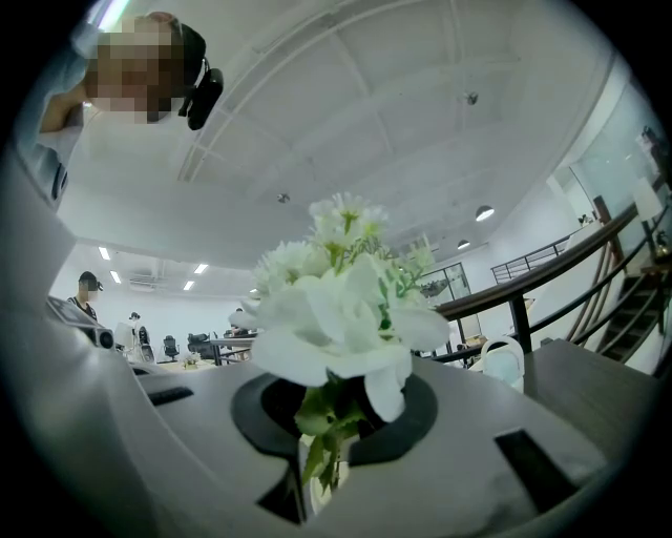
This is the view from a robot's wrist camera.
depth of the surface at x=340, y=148 235cm
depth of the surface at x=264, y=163 224cm
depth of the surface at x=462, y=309 53cm
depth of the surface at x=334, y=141 219cm
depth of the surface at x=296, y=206 347cm
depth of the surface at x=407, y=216 467cm
